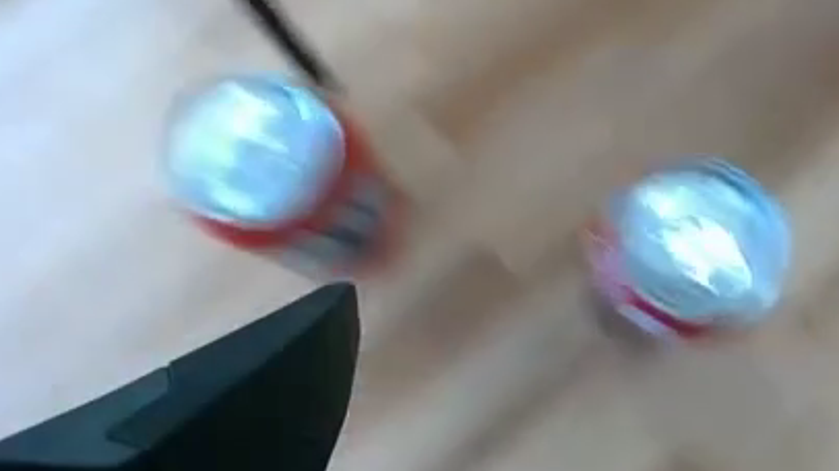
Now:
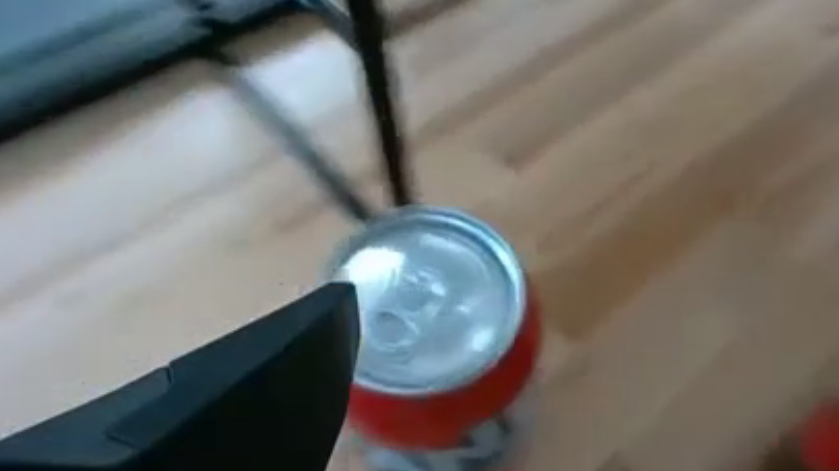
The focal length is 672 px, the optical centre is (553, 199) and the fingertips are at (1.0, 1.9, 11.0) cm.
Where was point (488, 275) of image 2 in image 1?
[309, 130]
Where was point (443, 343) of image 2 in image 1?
[273, 184]
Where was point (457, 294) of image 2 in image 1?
[283, 146]
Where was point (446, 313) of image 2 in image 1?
[277, 161]
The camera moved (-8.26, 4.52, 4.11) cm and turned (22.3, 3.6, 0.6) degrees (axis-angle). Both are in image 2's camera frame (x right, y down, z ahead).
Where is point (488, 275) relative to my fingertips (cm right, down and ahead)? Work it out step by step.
Match in image 1: (309, 130)
Lens distortion: small
Corrected for the turn = (309, 130) rotated by (-22.3, -3.6, -0.6) degrees = (250, 402)
Disparity in x = 250 - 488 = -238 px
Pixels from centre = 250 - 553 = -303 px
Depth = (focal length * move right - pixels from centre * move ahead) / disparity = (672 * (-8.26) - (-303) * 4.11) / (-238) = (-5550.72 - (-1245.33)) / (-238) = -4305.39 / (-238) = 18.1 cm
Right of the camera = (x - centre x) * depth / focal length = (488 - 553) * 18.1 / 672 = -1.8 cm
Down from the camera = (y - centre y) * depth / focal length = (275 - 199) * 18.1 / 672 = 2.0 cm
From the fingertips = (right, down, depth) - fingertips = (-1.8, 2.0, 18.1) - (1.0, 1.9, 11.0) = (-2.8, 0.1, 7.1) cm
If I closed now, would that point be between the fingertips? no
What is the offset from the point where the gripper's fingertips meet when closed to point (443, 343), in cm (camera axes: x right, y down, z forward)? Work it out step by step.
Match in image 1: (273, 184)
Lens distortion: small
Corrected for the turn = (273, 184) rotated by (-22.3, -3.6, -0.6) degrees = (200, 465)
Disparity in x = 200 - 443 = -243 px
Pixels from centre = 200 - 553 = -353 px
Depth = (focal length * move right - pixels from centre * move ahead) / disparity = (672 * (-8.26) - (-353) * 4.11) / (-243) = (-5550.72 - (-1450.83)) / (-243) = -4099.89 / (-243) = 16.9 cm
Right of the camera = (x - centre x) * depth / focal length = (443 - 553) * 16.9 / 672 = -2.8 cm
Down from the camera = (y - centre y) * depth / focal length = (343 - 199) * 16.9 / 672 = 3.6 cm
From the fingertips = (right, down, depth) - fingertips = (-2.8, 3.6, 16.9) - (1.0, 1.9, 11.0) = (-3.8, 1.7, 5.9) cm
If I closed now, would that point be between the fingertips? no
